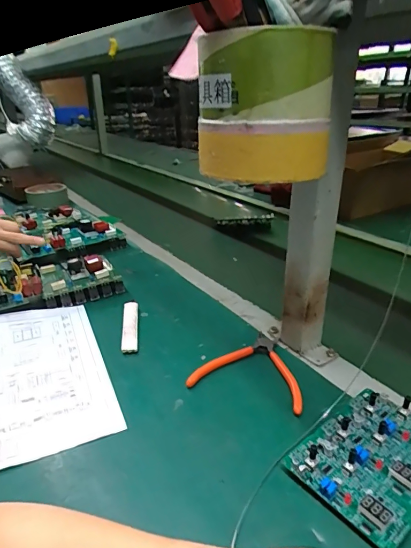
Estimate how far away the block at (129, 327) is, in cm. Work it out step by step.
Edges: (130, 301), (129, 353)
True size ≈ 7.6 cm
Size in the image = sqrt((130 - 129)^2 + (353 - 301)^2) = 52 px
Focal length ≈ 400 px
Depth = focal length * true size / size in the image = 400 * 7.6 / 52 = 58.5 cm
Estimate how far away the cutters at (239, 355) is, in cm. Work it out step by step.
Edges: (185, 386), (299, 386)
True size ≈ 14.4 cm
Size in the image = 299 - 185 = 114 px
Depth = focal length * true size / size in the image = 400 * 14.4 / 114 = 50.5 cm
